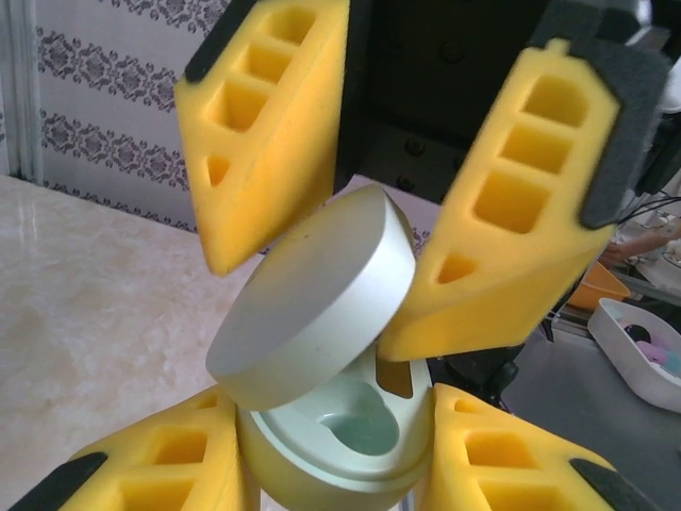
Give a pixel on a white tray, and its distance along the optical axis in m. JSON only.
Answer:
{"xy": [638, 373], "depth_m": 0.702}

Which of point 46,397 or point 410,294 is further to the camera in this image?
point 46,397

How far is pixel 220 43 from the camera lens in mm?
91

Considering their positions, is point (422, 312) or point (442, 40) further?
point (442, 40)

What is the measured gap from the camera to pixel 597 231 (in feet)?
0.219

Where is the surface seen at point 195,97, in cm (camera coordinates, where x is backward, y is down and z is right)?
(-8.6, -3.3, -2.8)

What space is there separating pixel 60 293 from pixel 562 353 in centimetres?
80.6

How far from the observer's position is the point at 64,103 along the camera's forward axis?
714 mm

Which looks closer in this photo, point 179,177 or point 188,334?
point 188,334

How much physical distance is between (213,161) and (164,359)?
1.510ft

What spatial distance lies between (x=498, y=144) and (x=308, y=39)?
46 mm

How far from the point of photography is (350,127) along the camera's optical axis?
0.123m

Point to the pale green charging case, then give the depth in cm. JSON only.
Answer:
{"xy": [331, 448], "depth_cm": 6.8}

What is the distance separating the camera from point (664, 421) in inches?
26.63

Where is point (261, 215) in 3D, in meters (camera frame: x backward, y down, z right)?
(-0.090, -0.009, -0.015)

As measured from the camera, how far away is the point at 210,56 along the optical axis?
90 mm

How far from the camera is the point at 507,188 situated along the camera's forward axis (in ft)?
0.240

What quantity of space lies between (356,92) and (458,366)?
1.435 ft

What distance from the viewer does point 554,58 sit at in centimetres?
8.0
